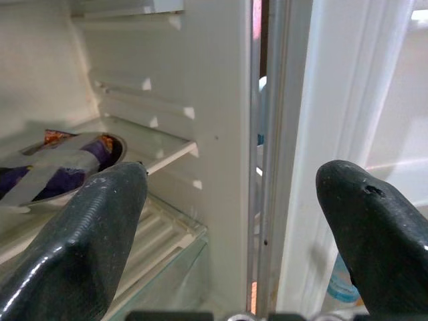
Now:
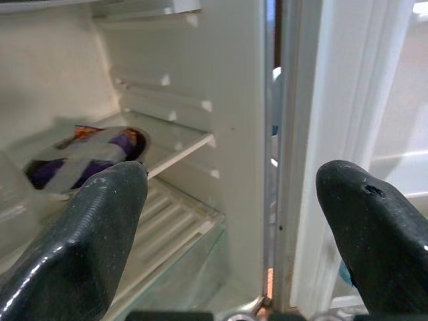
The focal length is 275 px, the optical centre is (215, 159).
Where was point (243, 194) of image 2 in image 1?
[227, 206]
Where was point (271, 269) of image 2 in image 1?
[255, 283]
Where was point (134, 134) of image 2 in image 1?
[110, 140]
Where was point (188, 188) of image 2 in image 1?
[169, 199]
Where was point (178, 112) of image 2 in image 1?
[159, 119]
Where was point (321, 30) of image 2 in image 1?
[310, 35]
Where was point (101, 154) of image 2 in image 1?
[72, 162]
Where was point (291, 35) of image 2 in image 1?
[279, 39]
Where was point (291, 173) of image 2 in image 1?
[277, 185]
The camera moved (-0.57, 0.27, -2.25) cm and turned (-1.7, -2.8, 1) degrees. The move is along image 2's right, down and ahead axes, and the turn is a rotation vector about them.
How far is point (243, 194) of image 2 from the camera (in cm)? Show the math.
Match in image 1: (227, 206)
Lens distortion: small
Corrected for the turn = (227, 206) rotated by (1.7, 2.8, -1) degrees = (241, 197)
Shift in y = 197 - 194 = 3 px, too small to triangulate
Depth ≈ 46.1 cm
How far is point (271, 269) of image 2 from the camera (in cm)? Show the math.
Match in image 1: (255, 283)
Lens distortion: small
Corrected for the turn = (255, 283) rotated by (1.7, 2.8, -1) degrees = (270, 273)
Shift in y = 273 - 269 = 4 px, too small to triangulate
Depth ≈ 53.4 cm
